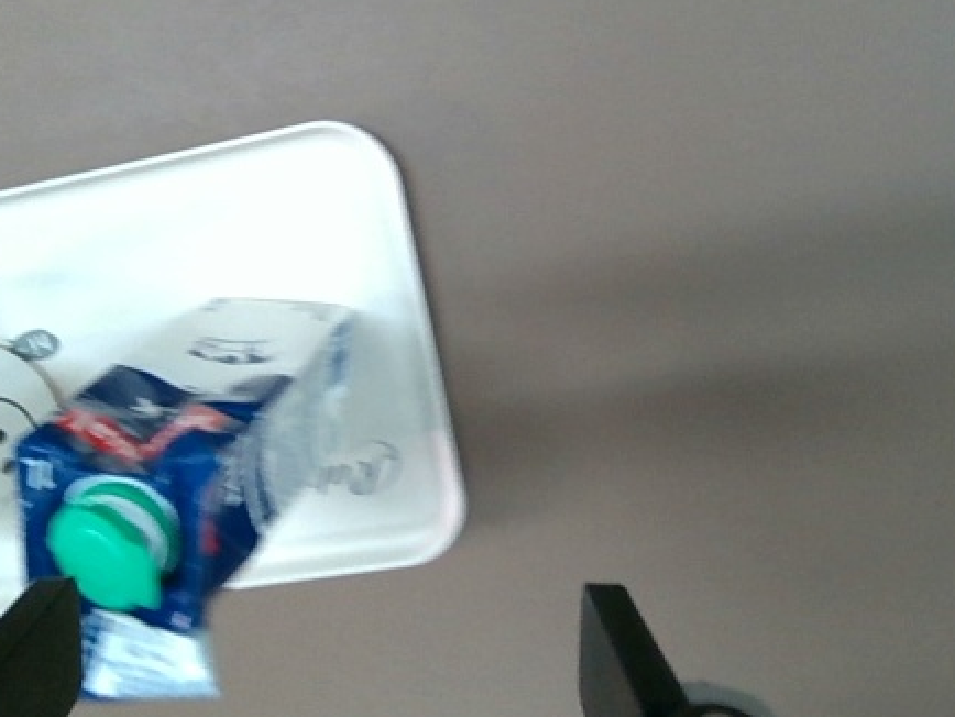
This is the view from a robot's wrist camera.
Say left or right: where is the white tray near column 293, row 214 relative to the gripper in the picture? Answer: Left
Does forward motion of 5.5 in put the gripper's fingertips on the near side of the point level with the white tray near column 293, row 214? Answer: Yes
